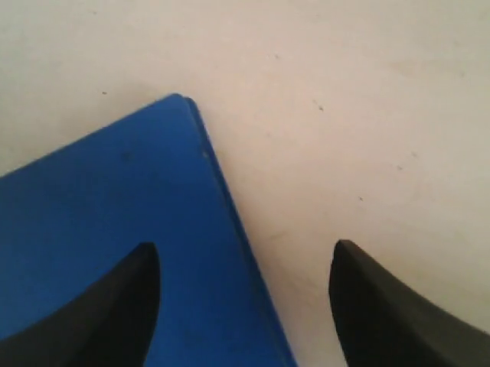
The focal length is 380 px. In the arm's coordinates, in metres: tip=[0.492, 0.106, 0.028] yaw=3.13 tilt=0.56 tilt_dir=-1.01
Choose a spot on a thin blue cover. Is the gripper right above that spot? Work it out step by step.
Thin blue cover: at (142, 180)
Spot straight below the gripper: (263, 257)
Offset right in the image ≈ -0.052 m
Offset up in the image ≈ 0.029 m
Image right, in the arm's axes = (cos(yaw), sin(yaw)) = (cos(3.13), sin(3.13)) = (-1.000, 0.012)
Image up, in the arm's axes = (-sin(yaw), cos(yaw)) = (-0.012, -1.000)
Move = offset right · image right + offset up · image up = -0.052 · (-1.000, 0.012) + 0.029 · (-0.012, -1.000) = (0.052, -0.030) m
Goal = tip + move = (0.492, 0.106) + (0.052, -0.030) = (0.544, 0.076) m
Length of the move = √(0.052² + (-0.030)²) = 0.060 m
Lined up (within 0.02 m)? 0.060 ≥ 0.02, so no
